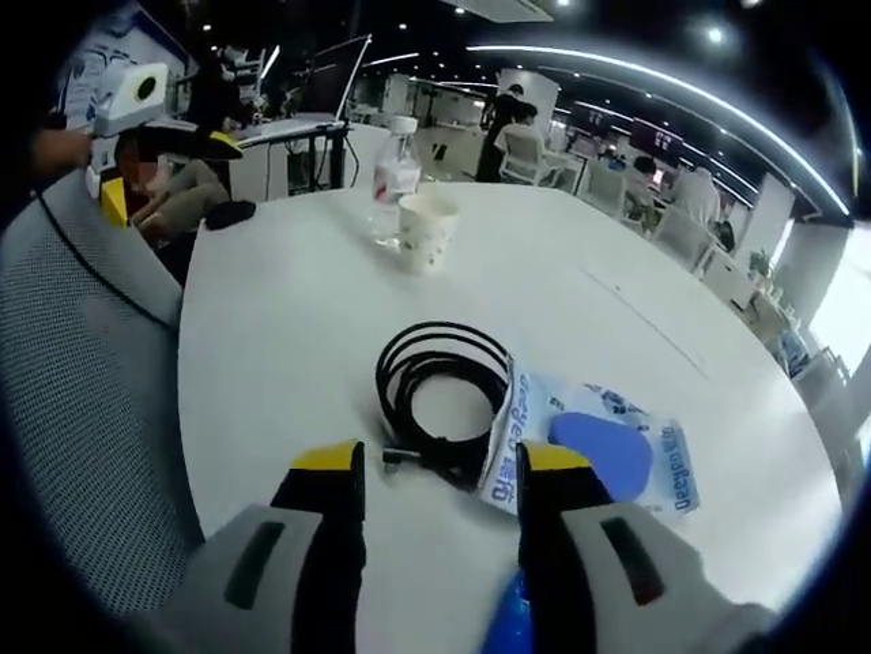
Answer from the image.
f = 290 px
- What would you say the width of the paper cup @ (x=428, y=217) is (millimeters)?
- 60 mm
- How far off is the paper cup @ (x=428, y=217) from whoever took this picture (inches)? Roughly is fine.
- Approximately 11 in.
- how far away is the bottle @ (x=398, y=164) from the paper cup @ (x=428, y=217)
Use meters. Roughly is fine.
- 0.09 m or so.
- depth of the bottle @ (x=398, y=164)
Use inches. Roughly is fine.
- It's about 12 in away.
